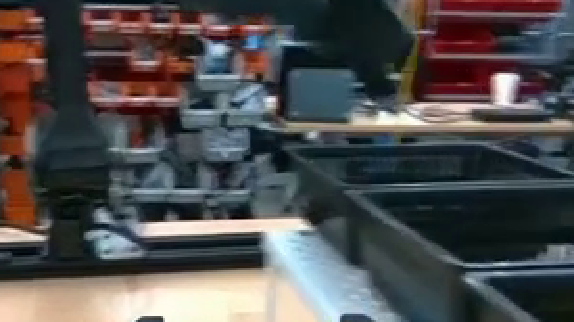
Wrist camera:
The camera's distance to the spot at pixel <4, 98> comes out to eight feet.
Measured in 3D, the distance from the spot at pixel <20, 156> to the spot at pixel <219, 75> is three feet.
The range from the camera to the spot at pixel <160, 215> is eight feet.
